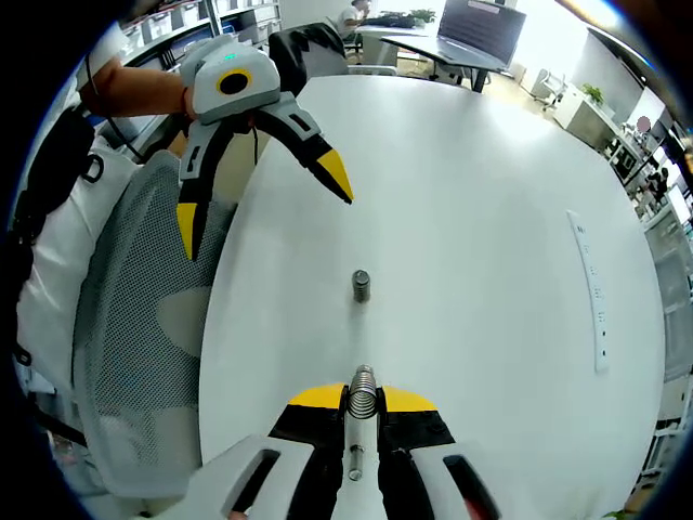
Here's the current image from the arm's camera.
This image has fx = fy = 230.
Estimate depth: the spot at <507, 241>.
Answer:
approximately 26.5 cm
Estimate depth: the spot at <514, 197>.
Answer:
approximately 29.3 cm
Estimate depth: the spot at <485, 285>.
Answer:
approximately 24.5 cm
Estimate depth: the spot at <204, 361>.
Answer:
approximately 22.0 cm
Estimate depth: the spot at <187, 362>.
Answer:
approximately 23.2 cm
